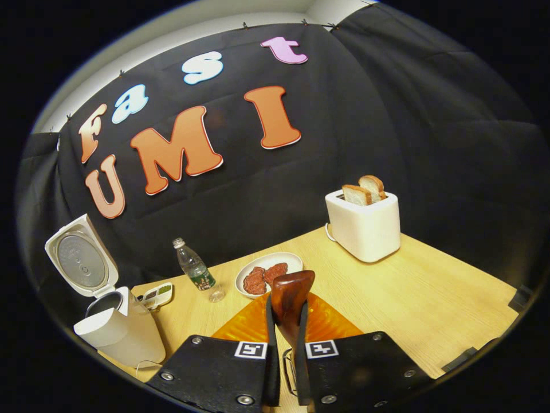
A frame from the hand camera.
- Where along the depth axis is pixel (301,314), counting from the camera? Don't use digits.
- eleven centimetres
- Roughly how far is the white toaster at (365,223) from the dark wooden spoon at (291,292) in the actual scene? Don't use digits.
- thirty centimetres
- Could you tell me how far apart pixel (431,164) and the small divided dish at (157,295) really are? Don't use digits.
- one hundred twenty-one centimetres
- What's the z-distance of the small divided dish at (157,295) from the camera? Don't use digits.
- fifty-one centimetres
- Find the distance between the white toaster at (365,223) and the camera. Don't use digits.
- thirty-five centimetres
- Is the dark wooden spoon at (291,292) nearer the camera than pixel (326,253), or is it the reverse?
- the dark wooden spoon at (291,292)
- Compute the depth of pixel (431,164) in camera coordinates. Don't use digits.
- fifty-one centimetres
